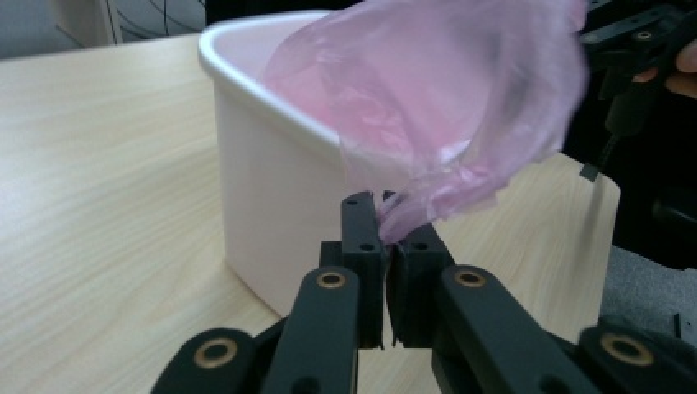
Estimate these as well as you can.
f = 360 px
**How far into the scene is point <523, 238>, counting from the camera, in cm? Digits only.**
35.6

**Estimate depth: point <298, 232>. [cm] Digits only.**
17.1

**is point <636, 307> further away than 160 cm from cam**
No.

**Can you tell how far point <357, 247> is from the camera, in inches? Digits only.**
3.0

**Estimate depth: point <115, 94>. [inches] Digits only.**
14.6

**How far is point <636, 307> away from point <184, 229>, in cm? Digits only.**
144.6

